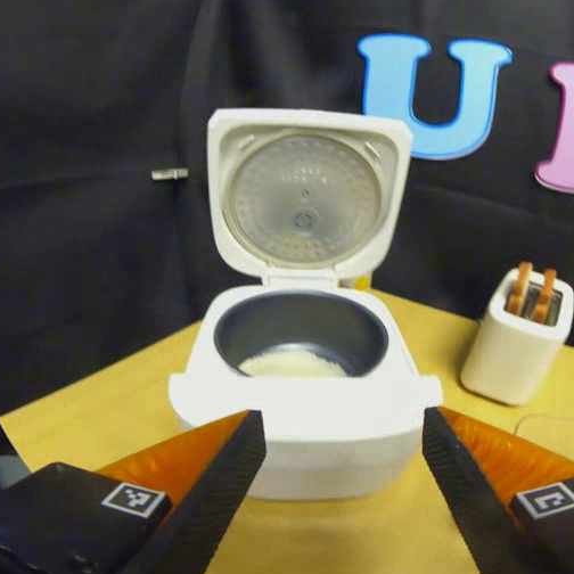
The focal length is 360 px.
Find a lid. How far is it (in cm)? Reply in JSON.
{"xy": [309, 165], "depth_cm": 41.7}
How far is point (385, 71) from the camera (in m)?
0.69
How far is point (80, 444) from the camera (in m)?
0.31
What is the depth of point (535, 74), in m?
0.56
